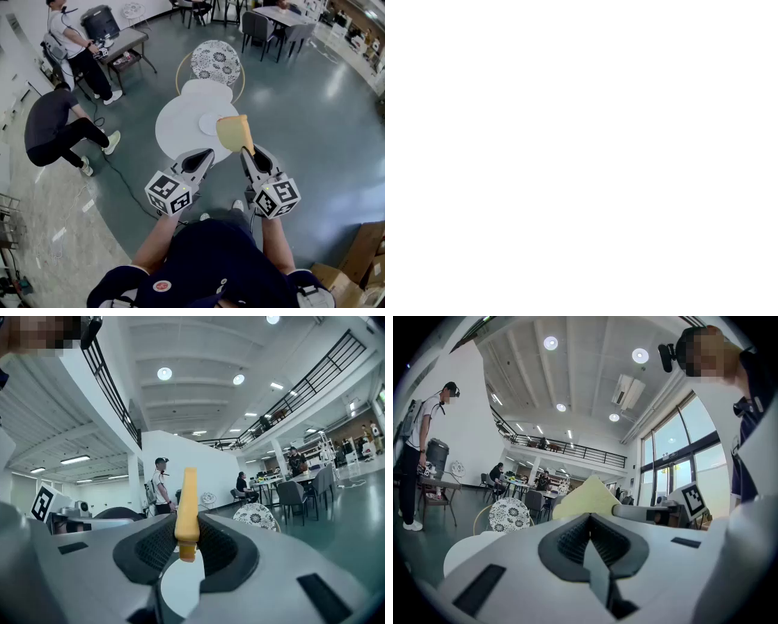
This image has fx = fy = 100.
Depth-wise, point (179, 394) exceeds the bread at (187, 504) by 4.23 metres.
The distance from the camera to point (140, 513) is 2.63 metres.
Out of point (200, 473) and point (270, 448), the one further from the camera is point (270, 448).
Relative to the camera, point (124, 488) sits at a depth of 4.85 metres.
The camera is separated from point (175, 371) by 3.21 metres.
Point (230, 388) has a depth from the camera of 4.44 metres.
